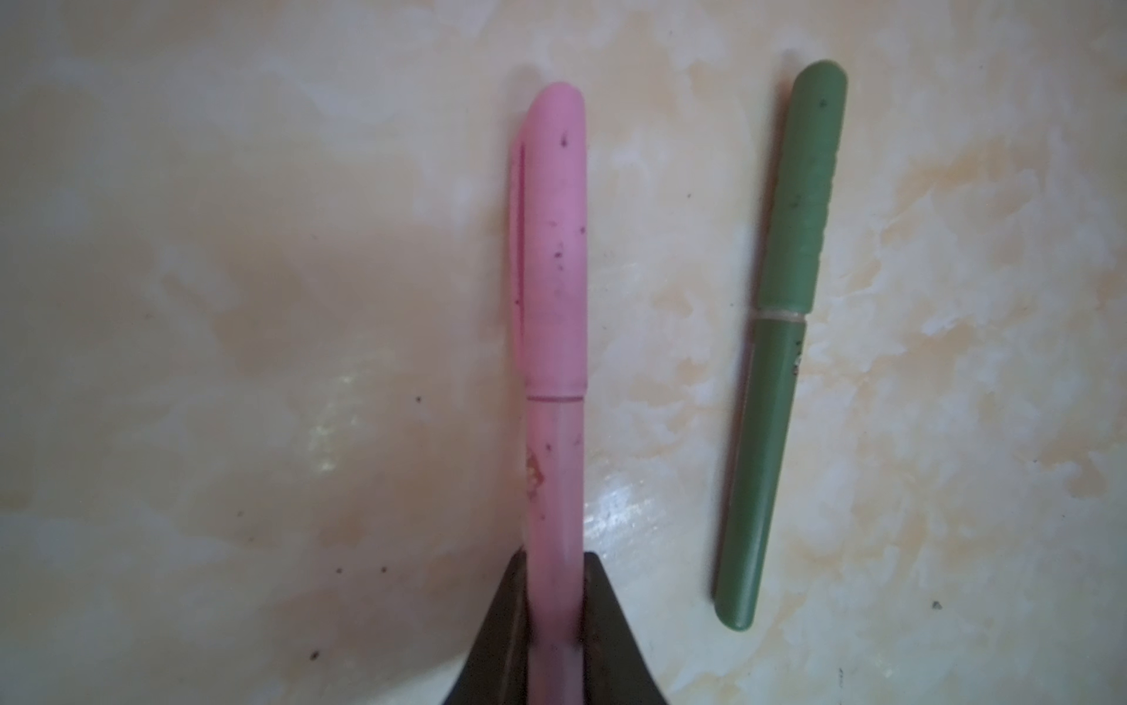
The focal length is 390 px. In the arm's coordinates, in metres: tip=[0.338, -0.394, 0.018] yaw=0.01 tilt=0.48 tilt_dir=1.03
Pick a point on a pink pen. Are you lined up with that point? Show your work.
Pink pen: at (549, 148)
Spot straight below the gripper: (551, 572)
Error right in the image ≈ -0.003 m
Error up in the image ≈ 0.088 m
Image right, in the arm's axes = (cos(yaw), sin(yaw)) = (cos(0.01), sin(0.01)) = (1.000, 0.010)
Image up, in the arm's axes = (-sin(yaw), cos(yaw)) = (-0.010, 1.000)
Move = error right × image right + error up × image up = -0.003 × (1.000, 0.010) + 0.088 × (-0.010, 1.000) = (-0.004, 0.088) m
Target = tip + move = (0.338, -0.394) + (-0.004, 0.088) = (0.334, -0.306) m
Distance to move = √((-0.004)² + 0.088²) = 0.088 m
Lined up (within 0.02 m)? 0.088 ≥ 0.02, so no
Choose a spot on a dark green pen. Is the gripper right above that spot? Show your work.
Dark green pen: at (812, 133)
Spot straight below the gripper: (551, 572)
Error right in the image ≈ 0.066 m
Error up in the image ≈ 0.100 m
Image right, in the arm's axes = (cos(yaw), sin(yaw)) = (cos(0.01), sin(0.01)) = (1.000, 0.010)
Image up, in the arm's axes = (-sin(yaw), cos(yaw)) = (-0.010, 1.000)
Move = error right × image right + error up × image up = 0.066 × (1.000, 0.010) + 0.100 × (-0.010, 1.000) = (0.065, 0.101) m
Target = tip + move = (0.338, -0.394) + (0.065, 0.101) = (0.403, -0.293) m
Distance to move = √(0.065² + 0.101²) = 0.120 m
Lined up (within 0.02 m)? 0.120 ≥ 0.02, so no
